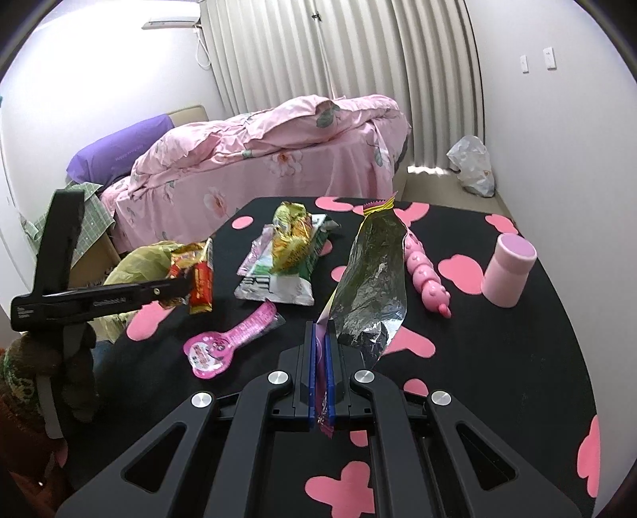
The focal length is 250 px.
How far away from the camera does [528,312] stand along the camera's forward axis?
7.79 inches

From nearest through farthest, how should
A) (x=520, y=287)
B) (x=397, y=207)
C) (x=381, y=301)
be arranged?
1. (x=381, y=301)
2. (x=520, y=287)
3. (x=397, y=207)

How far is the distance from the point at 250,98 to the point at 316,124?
238.7 centimetres

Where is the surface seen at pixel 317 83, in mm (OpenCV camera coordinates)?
(-12, -1759, 1872)

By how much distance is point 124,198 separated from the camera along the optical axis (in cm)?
107.0

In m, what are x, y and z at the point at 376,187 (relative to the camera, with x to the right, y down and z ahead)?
(0.151, -0.215, 0.619)

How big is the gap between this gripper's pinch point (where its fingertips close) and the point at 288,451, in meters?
0.094

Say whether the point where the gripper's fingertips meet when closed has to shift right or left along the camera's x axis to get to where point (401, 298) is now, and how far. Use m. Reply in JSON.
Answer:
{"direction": "right", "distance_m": 0.043}

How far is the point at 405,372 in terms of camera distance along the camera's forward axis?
0.178 metres

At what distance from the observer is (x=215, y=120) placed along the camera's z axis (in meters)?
2.317

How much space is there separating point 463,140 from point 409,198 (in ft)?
2.276

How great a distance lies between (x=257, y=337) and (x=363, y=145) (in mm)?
550

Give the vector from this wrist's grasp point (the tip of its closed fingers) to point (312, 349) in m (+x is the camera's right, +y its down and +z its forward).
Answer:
(-0.004, -0.002, -0.029)

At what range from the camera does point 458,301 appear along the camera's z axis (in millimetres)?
230

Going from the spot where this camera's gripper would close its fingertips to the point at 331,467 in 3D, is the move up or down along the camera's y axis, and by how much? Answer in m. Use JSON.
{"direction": "down", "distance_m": 0.097}

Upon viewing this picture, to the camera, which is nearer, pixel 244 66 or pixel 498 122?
pixel 498 122

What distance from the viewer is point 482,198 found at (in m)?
1.420

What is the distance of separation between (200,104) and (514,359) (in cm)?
306.9

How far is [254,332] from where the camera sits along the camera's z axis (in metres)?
0.207

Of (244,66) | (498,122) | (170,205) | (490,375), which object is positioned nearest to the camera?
(490,375)

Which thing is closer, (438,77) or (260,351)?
(260,351)

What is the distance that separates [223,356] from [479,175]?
1863 mm

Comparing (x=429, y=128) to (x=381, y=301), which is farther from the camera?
(x=429, y=128)

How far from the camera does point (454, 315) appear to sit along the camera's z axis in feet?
0.711

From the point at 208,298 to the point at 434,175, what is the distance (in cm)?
213.5

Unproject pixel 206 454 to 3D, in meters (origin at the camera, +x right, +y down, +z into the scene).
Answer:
(-0.032, 0.053, 0.050)

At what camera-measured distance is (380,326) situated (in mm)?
124
